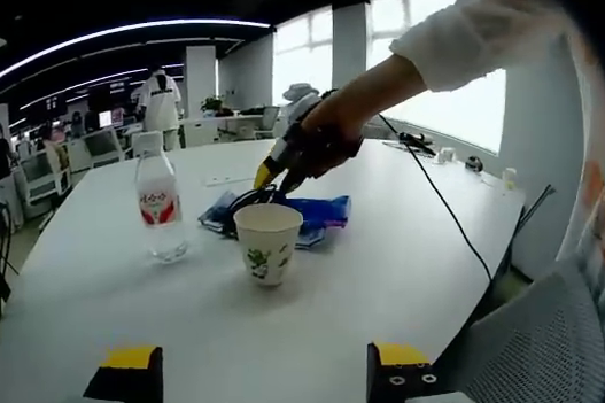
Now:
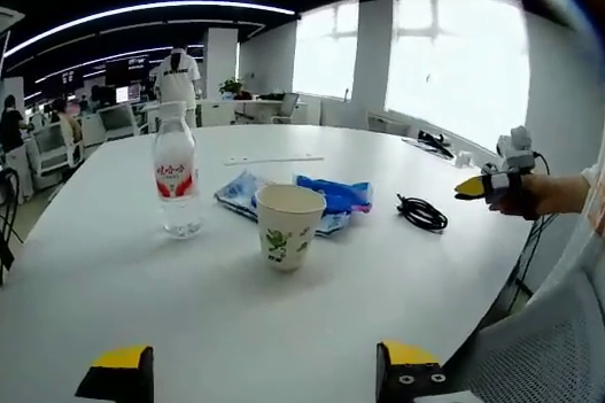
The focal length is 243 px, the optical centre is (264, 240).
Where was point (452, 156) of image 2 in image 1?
[435, 154]
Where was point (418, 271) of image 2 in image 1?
[401, 275]
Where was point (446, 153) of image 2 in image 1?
[428, 151]
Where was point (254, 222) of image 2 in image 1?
[237, 241]
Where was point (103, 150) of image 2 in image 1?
[89, 179]
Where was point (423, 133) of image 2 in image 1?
[403, 134]
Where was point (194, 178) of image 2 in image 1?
[176, 204]
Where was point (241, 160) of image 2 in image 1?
[223, 179]
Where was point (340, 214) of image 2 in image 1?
[318, 228]
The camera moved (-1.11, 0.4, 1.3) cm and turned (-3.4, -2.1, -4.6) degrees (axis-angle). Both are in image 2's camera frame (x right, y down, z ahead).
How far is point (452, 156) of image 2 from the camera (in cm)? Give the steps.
In image 1: (435, 154)
Lens distortion: too large to triangulate
Depth by eye ≈ 123.6 cm
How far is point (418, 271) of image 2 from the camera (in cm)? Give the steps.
In image 1: (401, 275)
Lens distortion: too large to triangulate
Depth by eye ≈ 28.4 cm
